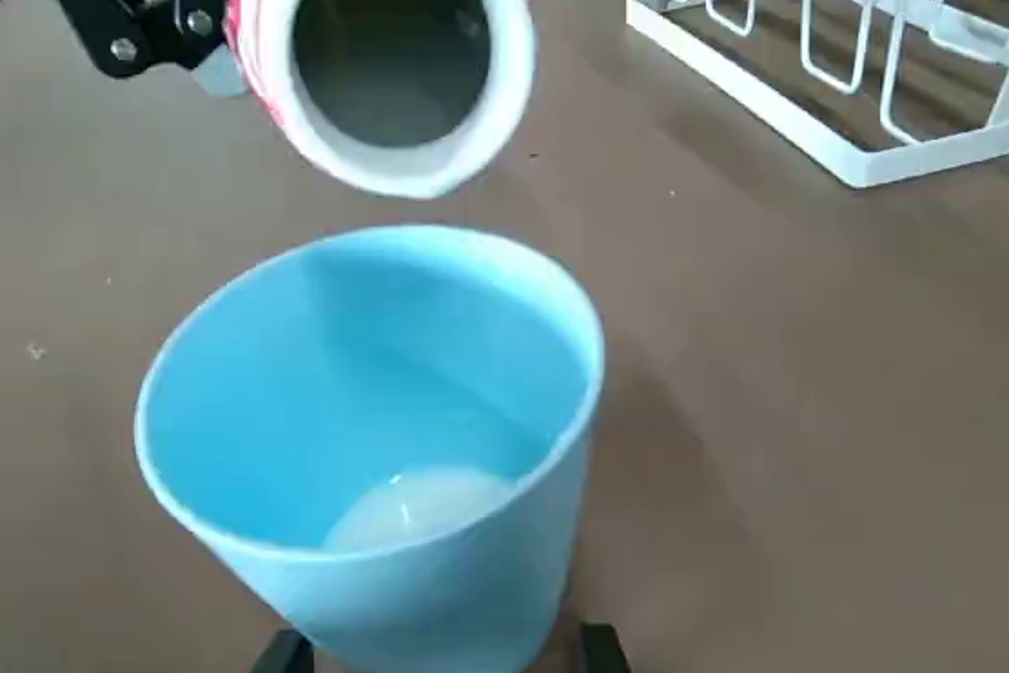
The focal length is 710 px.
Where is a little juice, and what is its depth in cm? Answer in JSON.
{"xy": [423, 505], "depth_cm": 17.1}
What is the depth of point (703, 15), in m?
0.421
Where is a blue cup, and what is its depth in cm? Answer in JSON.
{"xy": [380, 436], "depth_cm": 16.5}
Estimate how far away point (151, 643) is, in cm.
17.7
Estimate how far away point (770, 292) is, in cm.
24.4
